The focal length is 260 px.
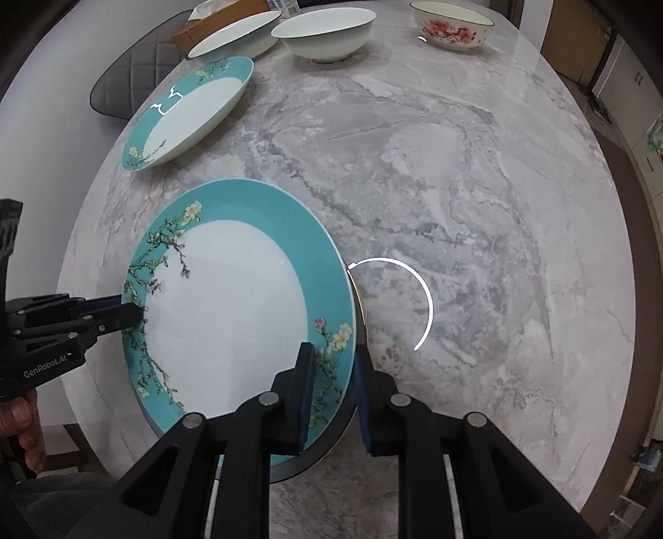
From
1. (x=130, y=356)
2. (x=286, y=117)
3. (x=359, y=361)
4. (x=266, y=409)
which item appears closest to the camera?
(x=266, y=409)

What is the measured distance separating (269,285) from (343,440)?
107 millimetres

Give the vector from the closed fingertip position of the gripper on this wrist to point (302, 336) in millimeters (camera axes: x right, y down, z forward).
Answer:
(-18, -10, 9)

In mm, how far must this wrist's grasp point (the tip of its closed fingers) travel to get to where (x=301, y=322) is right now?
27

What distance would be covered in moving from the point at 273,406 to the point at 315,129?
0.213 metres

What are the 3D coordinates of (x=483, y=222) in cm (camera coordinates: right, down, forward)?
(10.4, -4.5, 15.0)

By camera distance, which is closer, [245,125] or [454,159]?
[454,159]

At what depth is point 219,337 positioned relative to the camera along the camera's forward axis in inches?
5.97

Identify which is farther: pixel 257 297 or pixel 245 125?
pixel 245 125

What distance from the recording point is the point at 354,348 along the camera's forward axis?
0.116m

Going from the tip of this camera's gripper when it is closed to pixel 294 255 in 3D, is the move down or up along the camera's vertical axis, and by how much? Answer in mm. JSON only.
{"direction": "up", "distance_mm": 55}

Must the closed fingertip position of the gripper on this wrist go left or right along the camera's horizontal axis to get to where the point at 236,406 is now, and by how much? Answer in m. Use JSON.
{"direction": "left", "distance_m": 0.062}

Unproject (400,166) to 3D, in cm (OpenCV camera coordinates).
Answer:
(5.0, -9.1, 16.9)

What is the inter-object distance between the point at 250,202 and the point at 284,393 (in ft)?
0.377

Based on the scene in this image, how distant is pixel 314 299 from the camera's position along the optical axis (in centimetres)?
13.5

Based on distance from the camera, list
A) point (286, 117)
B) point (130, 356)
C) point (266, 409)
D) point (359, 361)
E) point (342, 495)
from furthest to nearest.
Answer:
point (286, 117) → point (130, 356) → point (342, 495) → point (359, 361) → point (266, 409)

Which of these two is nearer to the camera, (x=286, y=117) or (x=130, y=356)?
(x=130, y=356)

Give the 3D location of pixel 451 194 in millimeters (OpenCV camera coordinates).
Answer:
(85, -67, 158)

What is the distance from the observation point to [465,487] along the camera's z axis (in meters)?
0.046

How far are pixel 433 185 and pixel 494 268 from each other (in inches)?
2.84

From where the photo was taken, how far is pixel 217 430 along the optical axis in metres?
0.067

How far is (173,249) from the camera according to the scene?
0.542 feet

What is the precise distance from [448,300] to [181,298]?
180 mm

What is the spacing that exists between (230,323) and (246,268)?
0.119 feet

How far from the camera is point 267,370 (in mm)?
143

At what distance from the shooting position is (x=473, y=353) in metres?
0.135

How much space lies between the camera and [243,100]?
8.91 inches
